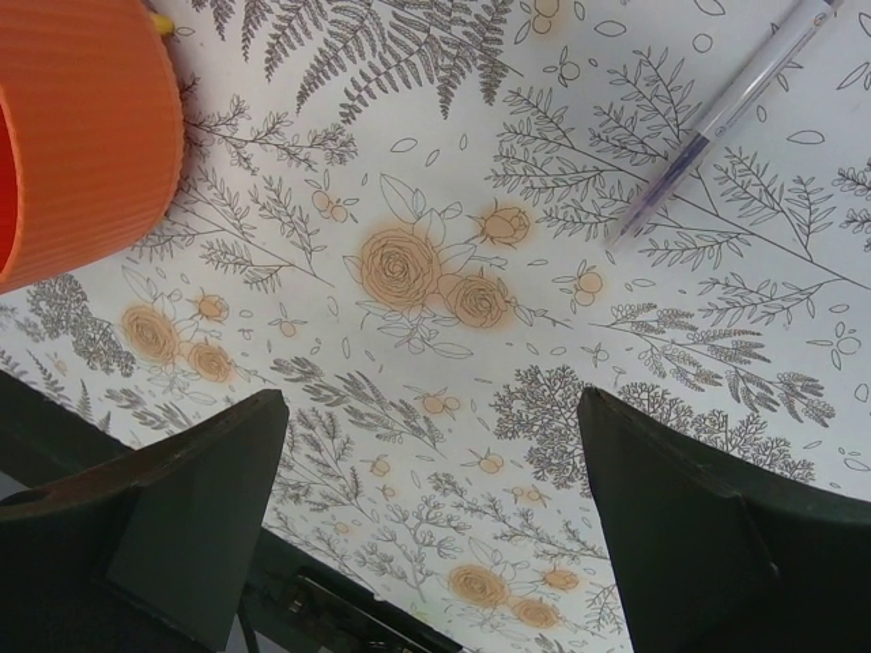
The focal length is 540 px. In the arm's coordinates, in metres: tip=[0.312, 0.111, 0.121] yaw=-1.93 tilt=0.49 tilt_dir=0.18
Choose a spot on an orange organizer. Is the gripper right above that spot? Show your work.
Orange organizer: at (89, 91)
Spot straight below the gripper: (498, 273)
Error right in the picture ≈ -0.133 m
Error up in the picture ≈ 0.078 m
Picture right, in the arm's axes = (cos(yaw), sin(yaw)) = (cos(-1.93), sin(-1.93)) = (-0.352, -0.936)
Picture up, in the arm's axes = (-sin(yaw), cos(yaw)) = (0.936, -0.352)
Move = error right · picture right + error up · picture up = -0.133 · (-0.352, -0.936) + 0.078 · (0.936, -0.352) = (0.120, 0.097) m
Goal = tip + move = (0.312, 0.111) + (0.120, 0.097) = (0.432, 0.208) m
Length of the move = √(0.120² + 0.097²) = 0.154 m
Lined up (within 0.02 m)? 0.154 ≥ 0.02, so no
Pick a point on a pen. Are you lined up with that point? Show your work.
Pen: at (779, 57)
Spot straight below the gripper: (498, 273)
Error right in the picture ≈ 0.093 m
Error up in the picture ≈ 0.087 m
Picture right, in the arm's axes = (cos(yaw), sin(yaw)) = (cos(-1.93), sin(-1.93)) = (-0.352, -0.936)
Picture up, in the arm's axes = (-sin(yaw), cos(yaw)) = (0.936, -0.352)
Move = error right · picture right + error up · picture up = 0.093 · (-0.352, -0.936) + 0.087 · (0.936, -0.352) = (0.049, -0.118) m
Goal = tip + move = (0.312, 0.111) + (0.049, -0.118) = (0.361, -0.007) m
Length of the move = √(0.049² + (-0.118)²) = 0.128 m
Lined up (within 0.02 m)? 0.128 ≥ 0.02, so no
